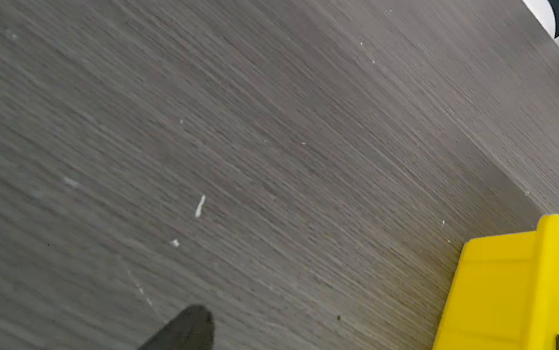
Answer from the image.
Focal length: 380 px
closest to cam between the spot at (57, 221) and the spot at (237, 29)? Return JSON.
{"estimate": "spot at (57, 221)"}
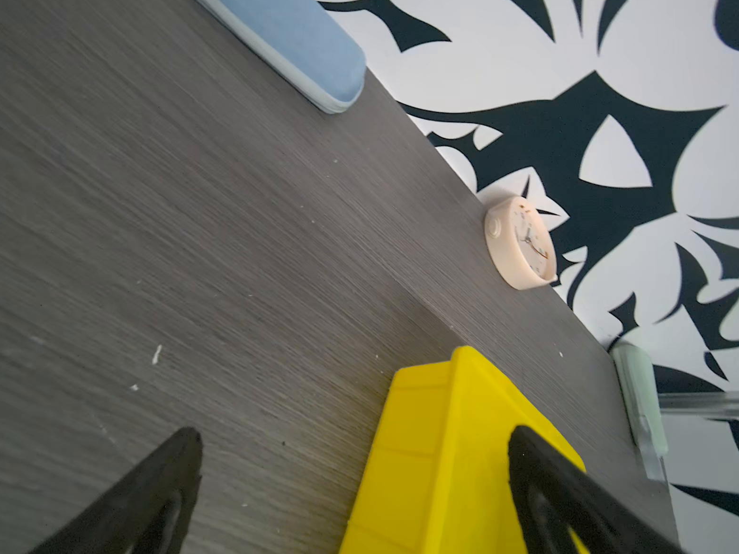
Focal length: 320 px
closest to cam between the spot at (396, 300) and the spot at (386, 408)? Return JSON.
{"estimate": "spot at (386, 408)"}
